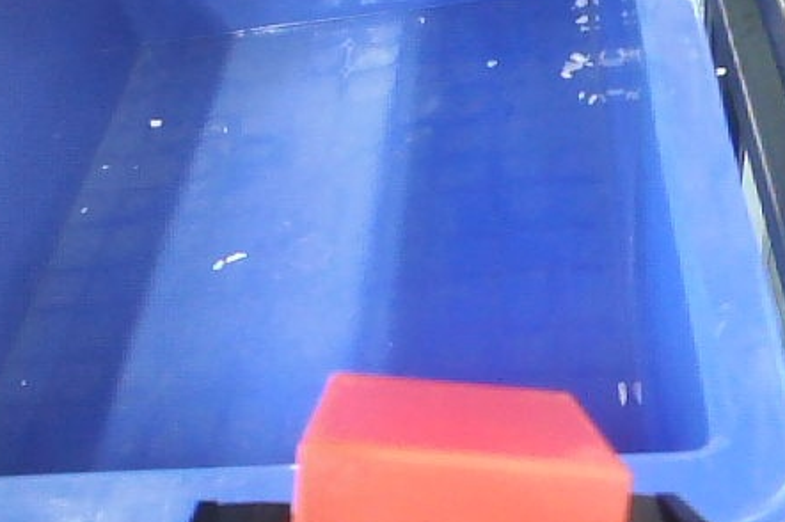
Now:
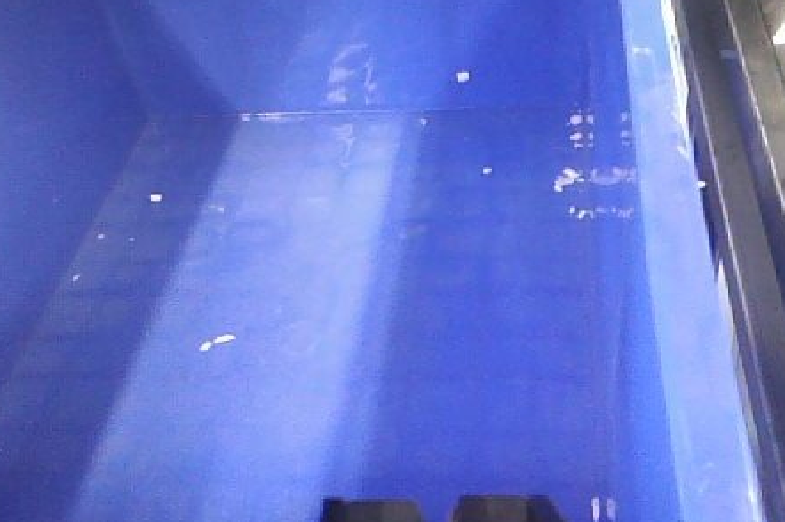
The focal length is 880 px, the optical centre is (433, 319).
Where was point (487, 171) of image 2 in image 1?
[492, 64]
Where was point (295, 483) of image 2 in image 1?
[319, 392]
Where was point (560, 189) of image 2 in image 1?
[569, 75]
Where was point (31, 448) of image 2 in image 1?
[56, 379]
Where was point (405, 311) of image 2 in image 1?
[417, 215]
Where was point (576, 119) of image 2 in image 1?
[581, 2]
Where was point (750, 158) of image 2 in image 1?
[767, 26]
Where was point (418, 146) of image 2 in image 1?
[418, 46]
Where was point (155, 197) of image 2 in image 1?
[155, 123]
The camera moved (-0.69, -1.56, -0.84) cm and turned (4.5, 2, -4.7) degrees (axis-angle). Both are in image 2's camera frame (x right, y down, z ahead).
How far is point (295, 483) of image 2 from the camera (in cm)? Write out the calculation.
Same point in image 1: (319, 392)
Lens distortion: small
With the camera's turn undone = (319, 392) rotated by (-4.5, -2, 4.7) degrees = (278, 452)
Shift in y = 452 - 483 = -31 px
Pixels from centre = 452 - 319 = 133 px
Depth = (focal length · move down - pixels from centre · move ahead) / shift = (880 · (-1.56) - 133 · (-0.84)) / (-31) = (-1372.8 - (-111.72)) / (-31) = -1261.08 / (-31) = 40.7 cm
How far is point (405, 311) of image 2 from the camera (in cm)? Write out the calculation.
Same point in image 1: (417, 215)
Lens distortion: small
With the camera's turn undone = (417, 215) rotated by (-4.5, -2, 4.7) degrees = (392, 282)
Shift in y = 282 - 311 = -29 px
Pixels from centre = 282 - 319 = -37 px
Depth = (focal length · move down - pixels from centre · move ahead) / shift = (880 · (-1.56) - (-37) · (-0.84)) / (-29) = (-1372.8 - 31.08) / (-29) = -1403.88 / (-29) = 48.4 cm
